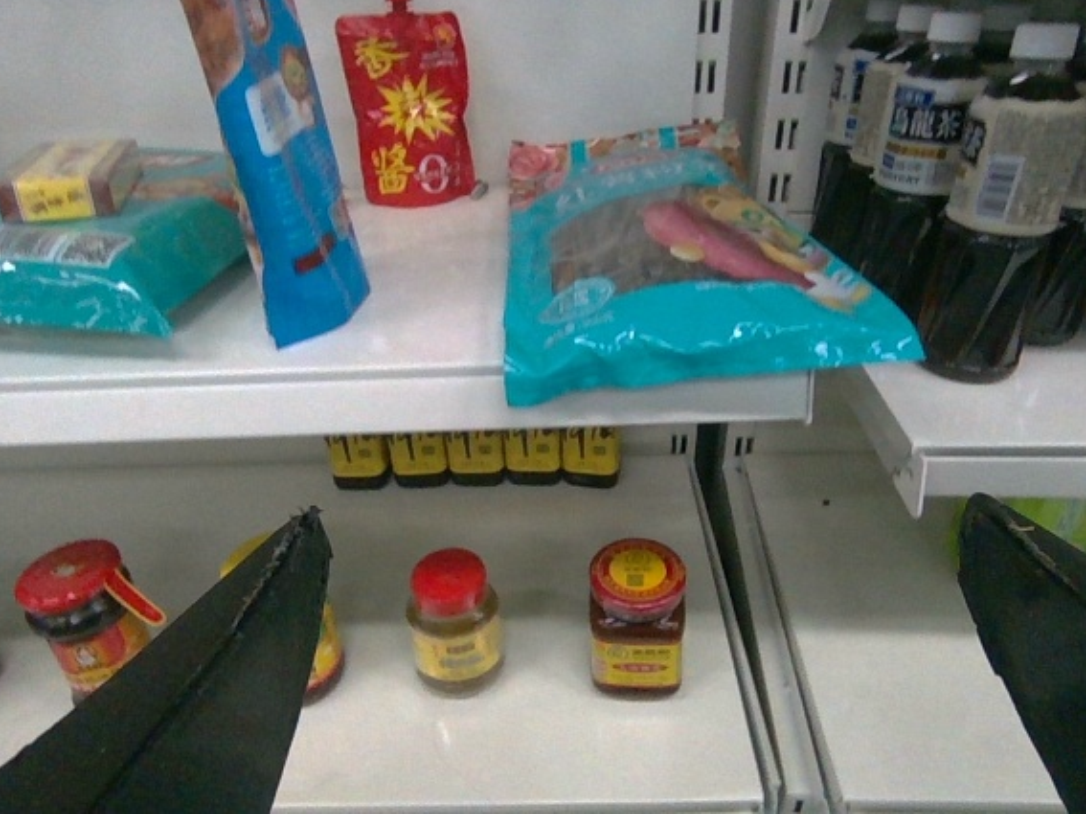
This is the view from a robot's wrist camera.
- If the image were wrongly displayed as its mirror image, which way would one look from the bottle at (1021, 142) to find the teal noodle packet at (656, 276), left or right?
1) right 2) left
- 1)
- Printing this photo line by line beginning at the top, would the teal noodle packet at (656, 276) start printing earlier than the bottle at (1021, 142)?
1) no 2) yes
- 1)
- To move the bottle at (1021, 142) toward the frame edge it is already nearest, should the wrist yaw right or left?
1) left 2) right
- 1)
